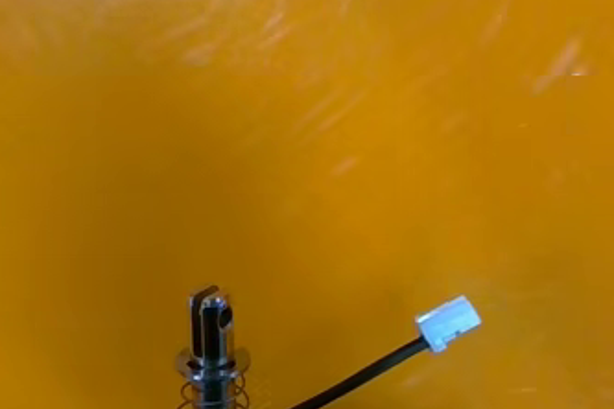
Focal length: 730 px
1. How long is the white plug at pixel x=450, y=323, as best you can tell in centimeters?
1.0 cm
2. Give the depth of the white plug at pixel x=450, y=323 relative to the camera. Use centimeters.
13.1 cm
